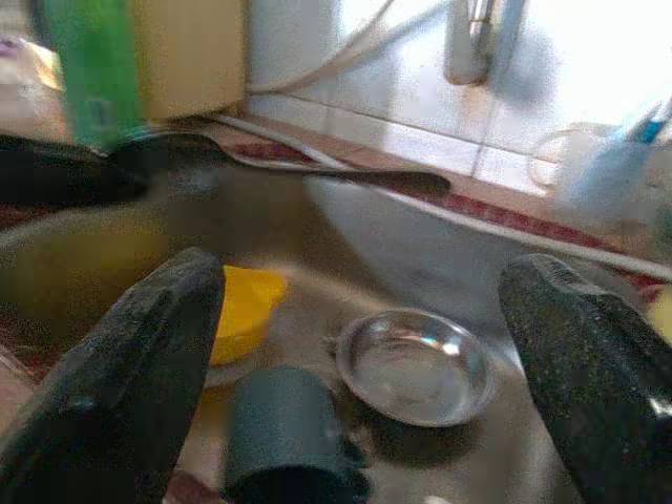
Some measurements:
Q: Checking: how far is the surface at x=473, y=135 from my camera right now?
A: 439 millimeters
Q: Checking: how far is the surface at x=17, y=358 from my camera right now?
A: 179 millimeters
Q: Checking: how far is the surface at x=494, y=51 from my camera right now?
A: 399 millimeters
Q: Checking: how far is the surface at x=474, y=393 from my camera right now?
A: 374 millimeters
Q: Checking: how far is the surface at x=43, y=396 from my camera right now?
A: 56 millimeters
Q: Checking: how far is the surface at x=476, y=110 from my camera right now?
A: 428 millimeters
